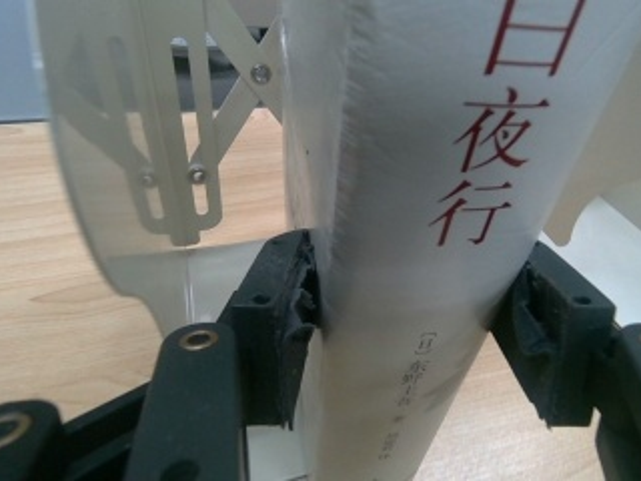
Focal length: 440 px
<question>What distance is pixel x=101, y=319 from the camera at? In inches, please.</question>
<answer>The camera is 8.8 in from pixel x=101, y=319.</answer>
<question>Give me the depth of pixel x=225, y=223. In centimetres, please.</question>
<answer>Somewhere near 27.8 cm.</answer>
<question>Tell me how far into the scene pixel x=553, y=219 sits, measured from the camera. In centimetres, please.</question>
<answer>Roughly 25.0 cm from the viewpoint.</answer>
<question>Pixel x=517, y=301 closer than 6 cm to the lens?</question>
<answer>no</answer>
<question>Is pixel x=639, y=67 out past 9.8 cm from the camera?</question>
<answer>yes</answer>
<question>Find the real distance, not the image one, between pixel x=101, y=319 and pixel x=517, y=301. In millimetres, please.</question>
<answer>About 205 mm apart.</answer>
